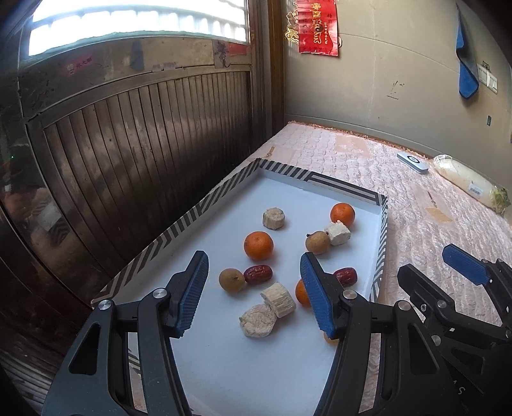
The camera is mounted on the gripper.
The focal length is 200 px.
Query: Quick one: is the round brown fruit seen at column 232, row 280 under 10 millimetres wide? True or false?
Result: False
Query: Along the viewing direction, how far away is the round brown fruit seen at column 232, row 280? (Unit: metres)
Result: About 0.176 metres from the camera.
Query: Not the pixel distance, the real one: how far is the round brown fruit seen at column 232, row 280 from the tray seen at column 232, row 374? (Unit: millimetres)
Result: Close to 90 millimetres.
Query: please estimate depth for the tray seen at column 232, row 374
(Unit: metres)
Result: Its depth is about 0.122 metres.
